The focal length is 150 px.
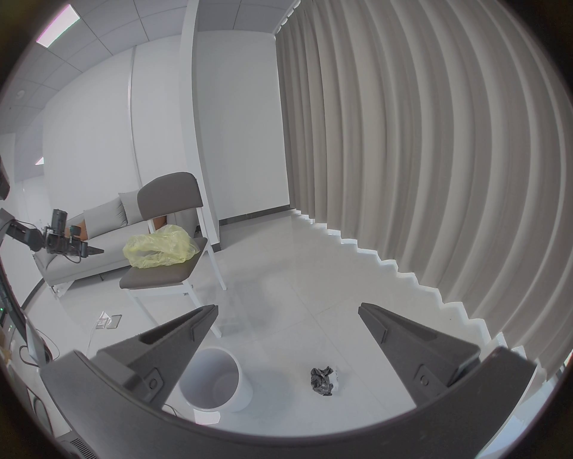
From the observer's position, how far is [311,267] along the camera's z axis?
1187 millimetres

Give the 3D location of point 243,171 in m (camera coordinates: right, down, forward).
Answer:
(-0.589, -0.810, 2.013)

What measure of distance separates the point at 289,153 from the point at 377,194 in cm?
148.5

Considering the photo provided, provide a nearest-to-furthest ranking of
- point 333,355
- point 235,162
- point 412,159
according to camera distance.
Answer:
point 333,355 → point 412,159 → point 235,162

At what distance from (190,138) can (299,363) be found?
66.77 inches

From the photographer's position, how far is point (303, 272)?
44.38 inches

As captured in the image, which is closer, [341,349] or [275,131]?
[341,349]

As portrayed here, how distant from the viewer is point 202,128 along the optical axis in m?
1.581

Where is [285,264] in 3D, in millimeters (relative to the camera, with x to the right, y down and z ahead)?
(-9, 280, 1254)

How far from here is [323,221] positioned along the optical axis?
1799 millimetres

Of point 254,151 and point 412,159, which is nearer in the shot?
point 412,159

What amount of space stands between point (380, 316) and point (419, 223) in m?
1.018

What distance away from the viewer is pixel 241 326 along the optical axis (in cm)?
75.2

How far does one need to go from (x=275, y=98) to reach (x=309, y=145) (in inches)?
40.97

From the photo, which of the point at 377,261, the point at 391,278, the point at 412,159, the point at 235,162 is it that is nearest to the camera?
the point at 412,159

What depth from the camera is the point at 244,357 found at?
58.8 centimetres

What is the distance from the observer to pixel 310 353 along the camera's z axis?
23.36 inches

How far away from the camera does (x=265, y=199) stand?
229.2cm

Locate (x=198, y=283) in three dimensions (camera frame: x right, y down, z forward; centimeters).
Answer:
(-69.8, 42.5, 108.1)

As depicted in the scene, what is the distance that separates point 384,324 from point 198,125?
6.275ft

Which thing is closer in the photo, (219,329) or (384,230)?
(219,329)

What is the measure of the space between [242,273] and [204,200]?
748 mm

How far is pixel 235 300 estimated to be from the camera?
3.045ft
